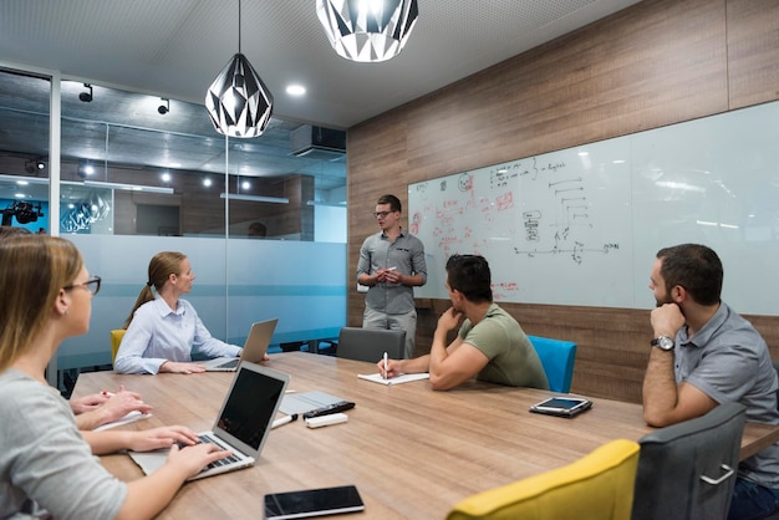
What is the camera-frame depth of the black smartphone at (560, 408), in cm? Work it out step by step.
Opposite edges: (535, 404), (588, 410)
Actual span across the view: about 17.4 cm
Span in pixels = sqrt((588 - 535)^2 + (410 - 404)^2) = 53 px
Focal length: about 520 px
Depth = focal length * actual span / span in pixels = 520 * 17.4 / 53 = 170.7 cm
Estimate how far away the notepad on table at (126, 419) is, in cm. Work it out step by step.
Opposite edges: (94, 430), (150, 412)
Actual span across the view: about 19.1 cm
Span in pixels = sqrt((150 - 94)^2 + (430 - 412)^2) = 59 px
Depth = focal length * actual span / span in pixels = 520 * 19.1 / 59 = 168.3 cm
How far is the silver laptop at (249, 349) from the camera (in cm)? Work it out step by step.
Opposite edges: (207, 371), (276, 318)
Actual span across the view: about 44.0 cm
Span in pixels = sqrt((276 - 207)^2 + (371 - 318)^2) = 87 px
Depth = focal length * actual span / span in pixels = 520 * 44.0 / 87 = 263.0 cm
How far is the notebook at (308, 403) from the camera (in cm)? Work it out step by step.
Opposite edges: (279, 405), (345, 399)
Actual span across the view: about 23.7 cm
Span in pixels = sqrt((345 - 279)^2 + (405 - 399)^2) = 66 px
Depth = focal length * actual span / span in pixels = 520 * 23.7 / 66 = 186.7 cm
